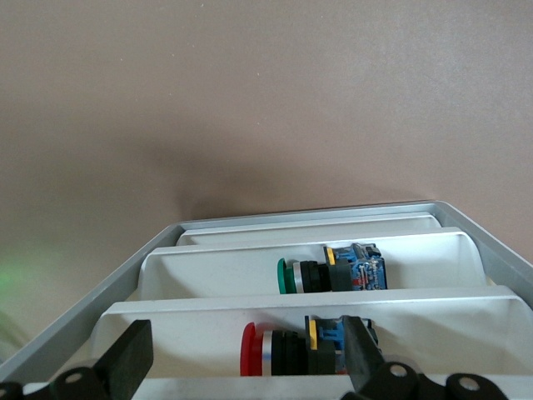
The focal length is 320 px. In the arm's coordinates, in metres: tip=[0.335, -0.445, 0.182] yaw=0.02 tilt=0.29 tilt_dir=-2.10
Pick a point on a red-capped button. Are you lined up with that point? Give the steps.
Red-capped button: pixel (287, 349)
Spot straight below the gripper: (248, 325)
Error right in the picture ≈ 0.020 m
Error up in the picture ≈ -0.019 m
Picture right, in the arm's axes = (cos(yaw), sin(yaw)) = (cos(0.02), sin(0.02)) = (1.000, 0.020)
Picture up, in the arm's axes = (-sin(yaw), cos(yaw)) = (-0.020, 1.000)
Move = error right * picture right + error up * picture up = 0.020 * (1.000, 0.020) + (-0.019) * (-0.020, 1.000) = (0.020, -0.019) m
Goal = tip + move = (0.335, -0.445) + (0.020, -0.019) = (0.355, -0.464) m
Length of the move = sqrt(0.020^2 + (-0.019)^2) = 0.028 m
Lined up (within 0.02 m)? 0.028 >= 0.02, so no
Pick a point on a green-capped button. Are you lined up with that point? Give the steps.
Green-capped button: pixel (330, 275)
Spot straight below the gripper: (248, 325)
Error right in the picture ≈ 0.043 m
Error up in the picture ≈ -0.008 m (as if seen from straight overhead; perspective puts the point's pixel above the landing spot)
Picture right, in the arm's axes = (cos(yaw), sin(yaw)) = (cos(0.02), sin(0.02)) = (1.000, 0.020)
Picture up, in the arm's axes = (-sin(yaw), cos(yaw)) = (-0.020, 1.000)
Move = error right * picture right + error up * picture up = 0.043 * (1.000, 0.020) + (-0.008) * (-0.020, 1.000) = (0.043, -0.007) m
Goal = tip + move = (0.335, -0.445) + (0.043, -0.007) = (0.378, -0.452) m
Length of the move = sqrt(0.043^2 + (-0.007)^2) = 0.044 m
Lined up (within 0.02 m)? 0.044 >= 0.02, so no
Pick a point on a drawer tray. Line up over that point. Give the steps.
Drawer tray: pixel (192, 333)
Spot straight below the gripper: (248, 325)
Error right in the picture ≈ -0.043 m
Error up in the picture ≈ -0.032 m
Picture right, in the arm's axes = (cos(yaw), sin(yaw)) = (cos(0.02), sin(0.02)) = (1.000, 0.020)
Picture up, in the arm's axes = (-sin(yaw), cos(yaw)) = (-0.020, 1.000)
Move = error right * picture right + error up * picture up = -0.043 * (1.000, 0.020) + (-0.032) * (-0.020, 1.000) = (-0.042, -0.033) m
Goal = tip + move = (0.335, -0.445) + (-0.042, -0.033) = (0.293, -0.478) m
Length of the move = sqrt((-0.042)^2 + (-0.033)^2) = 0.053 m
Lined up to begin with (within 0.02 m)? 0.053 >= 0.02, so no
